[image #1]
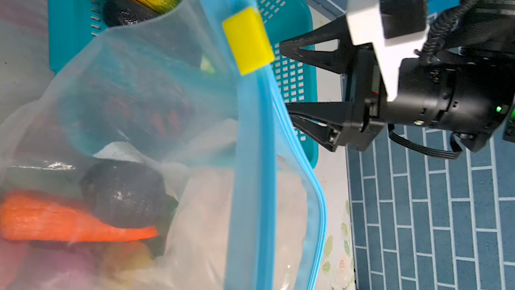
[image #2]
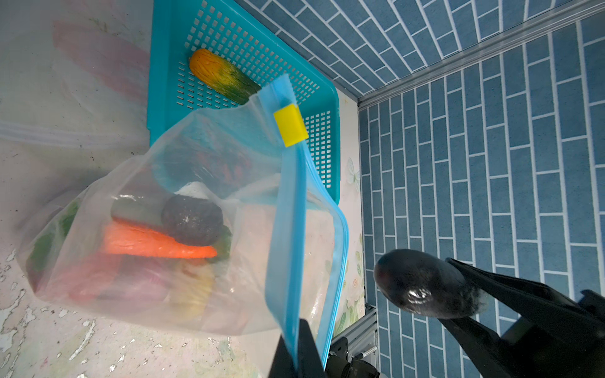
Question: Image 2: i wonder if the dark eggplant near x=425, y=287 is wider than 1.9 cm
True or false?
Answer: true

